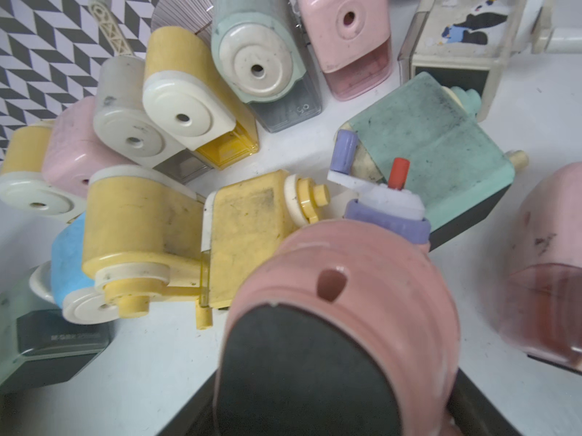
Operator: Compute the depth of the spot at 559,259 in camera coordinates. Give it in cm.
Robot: 9.2
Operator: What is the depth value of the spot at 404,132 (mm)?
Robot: 133
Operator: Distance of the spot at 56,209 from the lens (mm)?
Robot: 249
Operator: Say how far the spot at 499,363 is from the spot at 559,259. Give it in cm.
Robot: 6.7
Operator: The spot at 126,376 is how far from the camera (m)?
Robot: 0.219
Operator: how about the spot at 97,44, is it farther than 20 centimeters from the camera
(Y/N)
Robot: Y.
